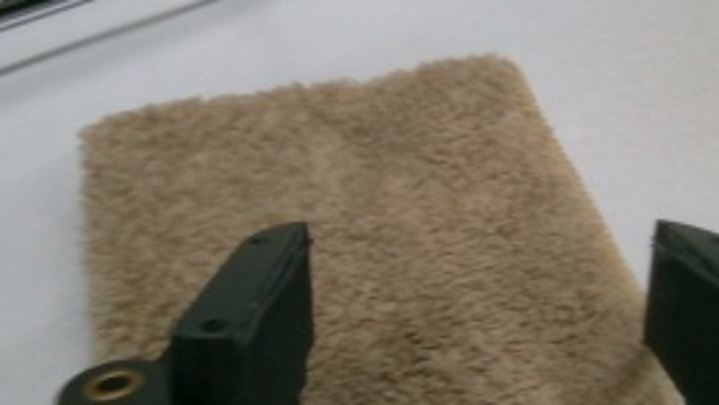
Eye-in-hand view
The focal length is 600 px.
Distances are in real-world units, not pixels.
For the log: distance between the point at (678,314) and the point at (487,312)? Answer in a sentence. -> The point at (678,314) and the point at (487,312) sit about 6 cm from each other.
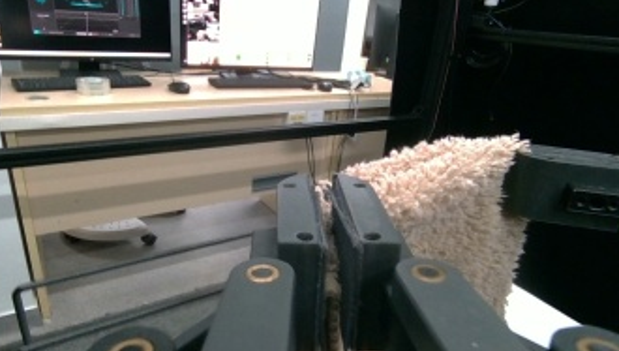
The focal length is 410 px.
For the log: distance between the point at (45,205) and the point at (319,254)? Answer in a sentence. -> The point at (45,205) and the point at (319,254) sit about 140 cm from each other.
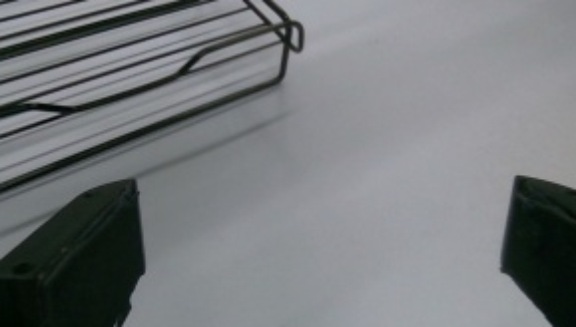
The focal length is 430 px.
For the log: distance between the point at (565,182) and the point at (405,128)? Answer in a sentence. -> The point at (565,182) and the point at (405,128) sit about 9 cm from each other.
